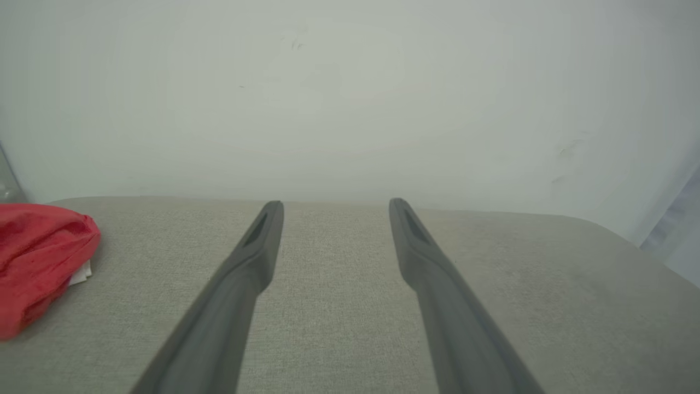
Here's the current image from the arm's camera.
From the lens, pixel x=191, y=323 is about 0.06 meters away.
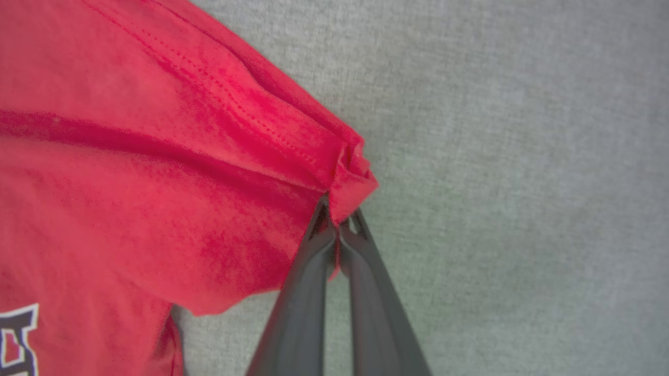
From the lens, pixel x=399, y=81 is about 0.10 meters away.
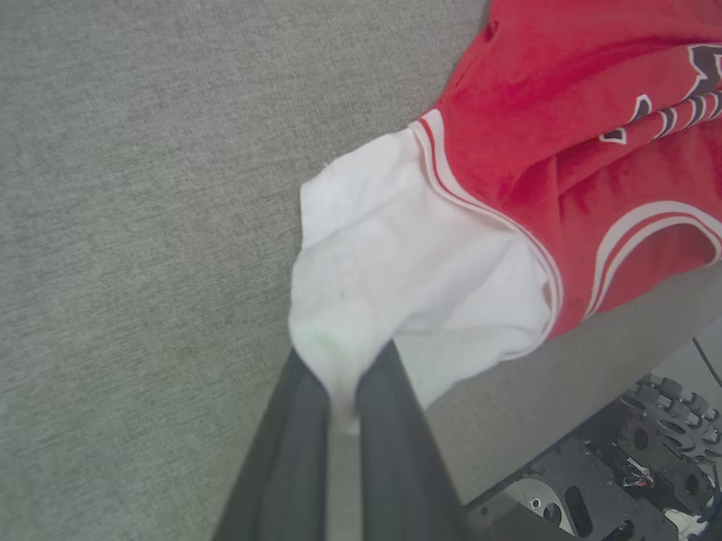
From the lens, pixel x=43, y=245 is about 0.13 meters away.
